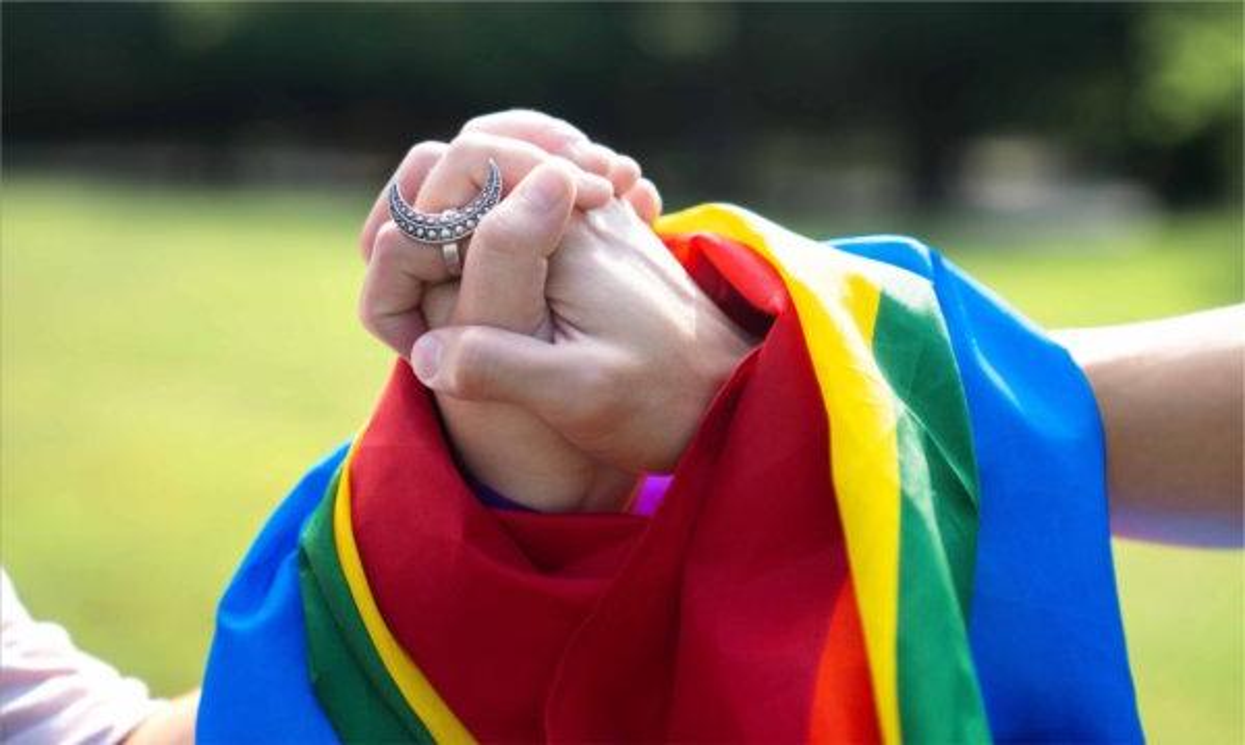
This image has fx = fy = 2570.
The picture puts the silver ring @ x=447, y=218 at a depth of 596mm.
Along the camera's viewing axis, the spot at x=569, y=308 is 591mm out.
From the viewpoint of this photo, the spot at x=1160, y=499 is 623mm away.
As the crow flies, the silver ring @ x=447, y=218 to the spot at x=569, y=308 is 36mm.
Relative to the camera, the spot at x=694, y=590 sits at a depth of 567mm.
